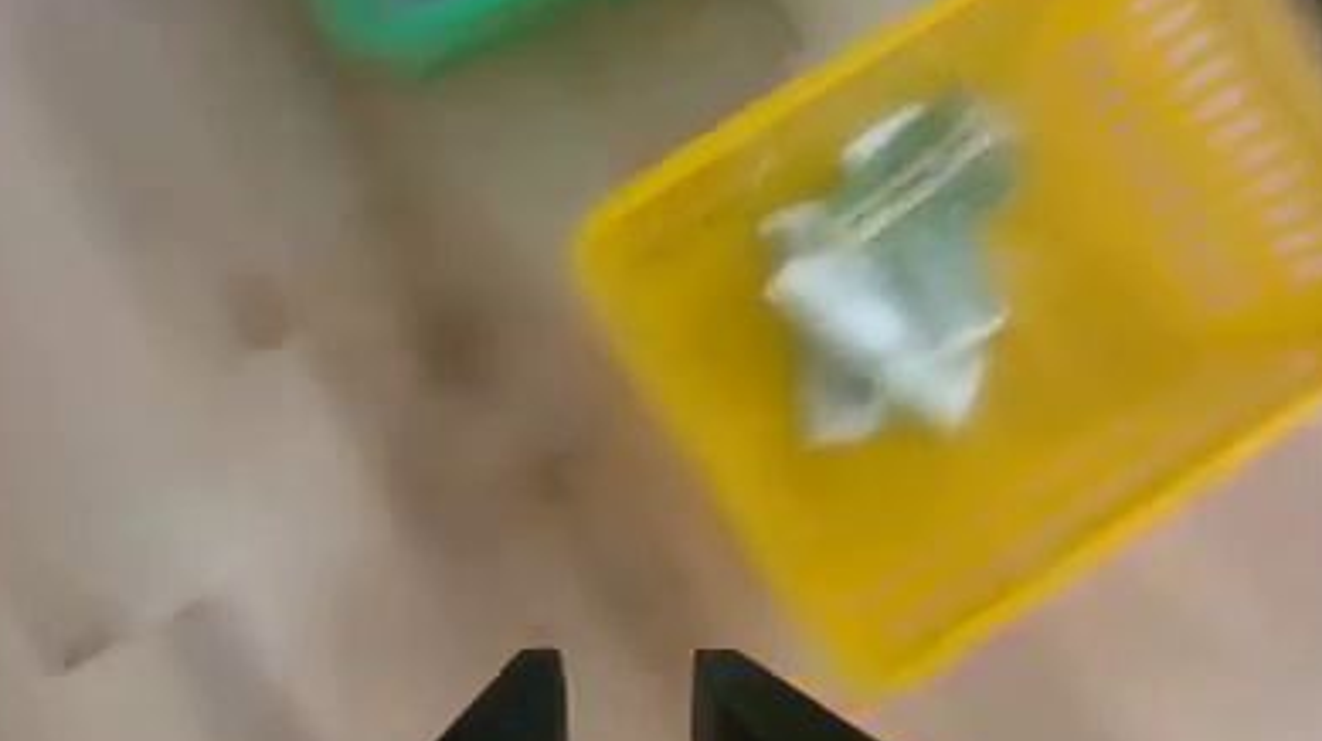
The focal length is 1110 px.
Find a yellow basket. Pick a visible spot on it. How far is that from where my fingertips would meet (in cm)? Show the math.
Where the fingertips would meet: at (656, 717), depth: about 10.9 cm
Yellow basket: at (1221, 270), depth: about 26.4 cm
Forward = object depth - fingertip depth = 26.4 - 10.9 = 15.5 cm
Right of the fingertips: about 15.1 cm
Down from the fingertips: about -8.1 cm
Total distance = sqrt(forward^2 + right^2 + down^2) = sqrt(15.5^2 + 15.1^2 + (-8.1)^2) = 23.1 cm
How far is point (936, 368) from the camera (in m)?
0.263
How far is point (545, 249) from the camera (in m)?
0.269
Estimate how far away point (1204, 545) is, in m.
0.282
